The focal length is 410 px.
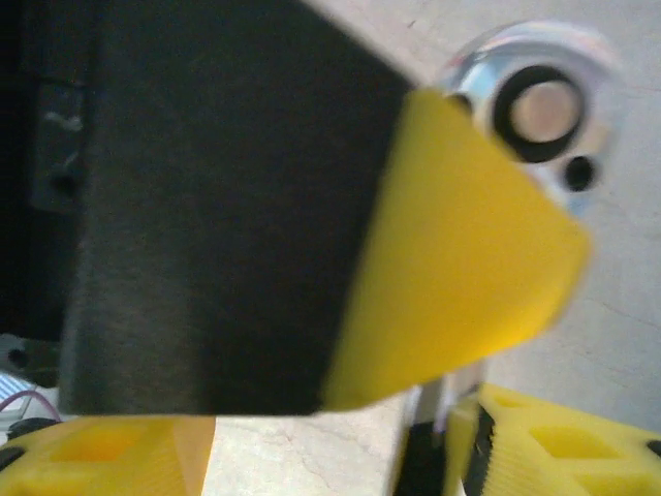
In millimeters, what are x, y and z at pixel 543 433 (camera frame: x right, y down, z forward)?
(38, 32, 69)

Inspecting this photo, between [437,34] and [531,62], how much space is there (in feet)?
1.049

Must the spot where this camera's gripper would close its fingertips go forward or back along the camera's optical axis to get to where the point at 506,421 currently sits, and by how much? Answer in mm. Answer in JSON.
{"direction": "back", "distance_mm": 23}

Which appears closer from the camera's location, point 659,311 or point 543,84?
point 543,84

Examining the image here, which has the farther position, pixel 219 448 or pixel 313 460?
pixel 219 448

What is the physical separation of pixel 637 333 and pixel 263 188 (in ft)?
0.848

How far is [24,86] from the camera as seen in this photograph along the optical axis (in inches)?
1.88

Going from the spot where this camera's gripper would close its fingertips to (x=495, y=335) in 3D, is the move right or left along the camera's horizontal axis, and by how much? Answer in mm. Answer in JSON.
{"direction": "right", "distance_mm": 20}

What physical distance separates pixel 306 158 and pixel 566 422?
0.066 meters

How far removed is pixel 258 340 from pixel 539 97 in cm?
5.4

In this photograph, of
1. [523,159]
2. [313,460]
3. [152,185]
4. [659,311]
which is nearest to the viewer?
[152,185]

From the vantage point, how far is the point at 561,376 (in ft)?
0.784

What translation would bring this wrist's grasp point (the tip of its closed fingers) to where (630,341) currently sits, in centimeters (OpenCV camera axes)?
(16.7, 1.6, 13.0)

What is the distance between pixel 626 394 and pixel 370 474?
178mm

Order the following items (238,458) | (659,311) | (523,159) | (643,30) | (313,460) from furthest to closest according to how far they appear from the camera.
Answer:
(238,458) → (313,460) → (643,30) → (659,311) → (523,159)

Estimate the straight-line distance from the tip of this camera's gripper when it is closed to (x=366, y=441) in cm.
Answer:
24.4

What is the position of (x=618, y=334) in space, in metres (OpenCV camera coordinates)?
(0.165, 0.048, 0.226)

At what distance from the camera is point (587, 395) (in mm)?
230

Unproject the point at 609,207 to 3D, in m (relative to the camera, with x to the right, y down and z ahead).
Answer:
(0.169, -0.025, 0.240)

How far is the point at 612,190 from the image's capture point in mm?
240

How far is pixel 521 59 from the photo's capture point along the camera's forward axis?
2.43 inches

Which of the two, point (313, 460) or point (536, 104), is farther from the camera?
point (313, 460)

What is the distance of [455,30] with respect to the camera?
326 mm

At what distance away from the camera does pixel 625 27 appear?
0.252 metres

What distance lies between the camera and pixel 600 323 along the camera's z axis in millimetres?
232

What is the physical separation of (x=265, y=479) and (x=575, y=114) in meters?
0.386

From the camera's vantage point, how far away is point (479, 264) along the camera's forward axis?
4.6cm
